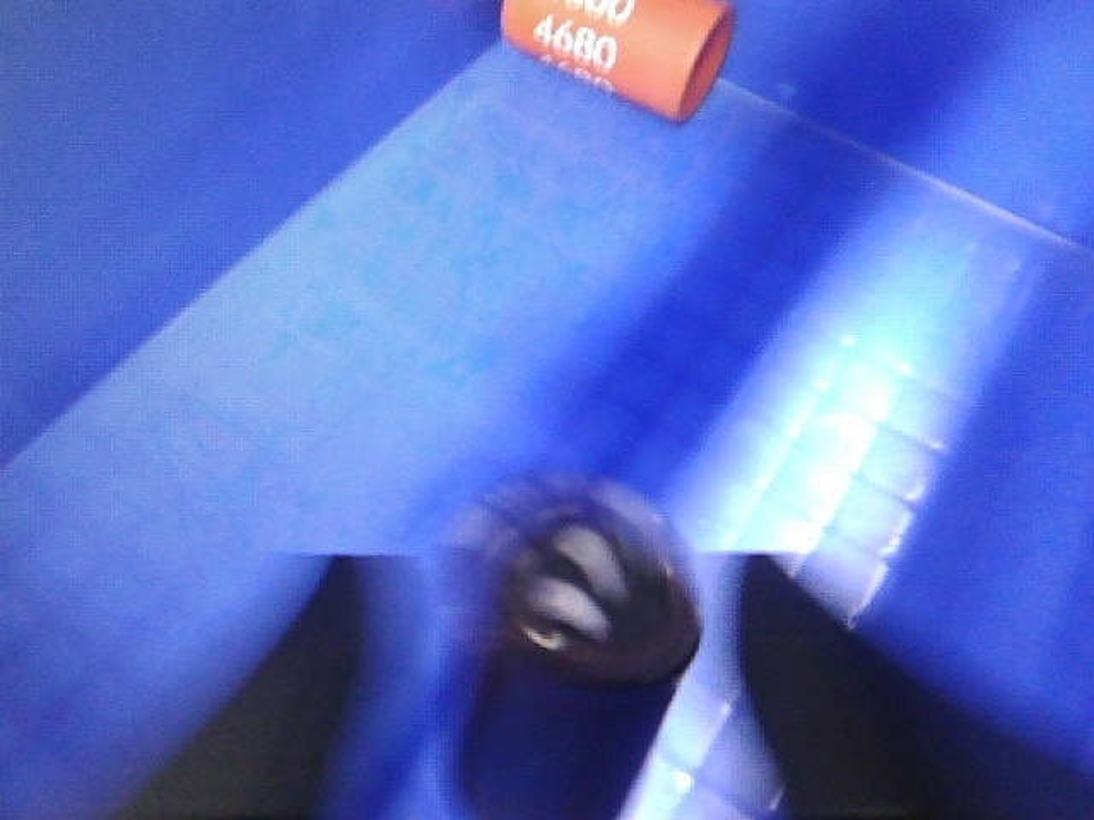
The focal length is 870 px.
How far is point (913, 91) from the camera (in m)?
0.330
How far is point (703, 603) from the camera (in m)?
0.292
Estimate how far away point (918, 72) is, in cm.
33.2
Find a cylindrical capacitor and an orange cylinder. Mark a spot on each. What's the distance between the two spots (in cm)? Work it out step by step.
Cylindrical capacitor: at (587, 648), depth ≈ 13.2 cm
Orange cylinder: at (655, 52), depth ≈ 36.0 cm
Difference in the image plane ≈ 18.1 cm
Depth difference = 36.0 − 13.2 = 22.8 cm
Total distance = √(difference in the image plane² + depth difference²) = √(18.1² + 22.8²) = 29.1 cm
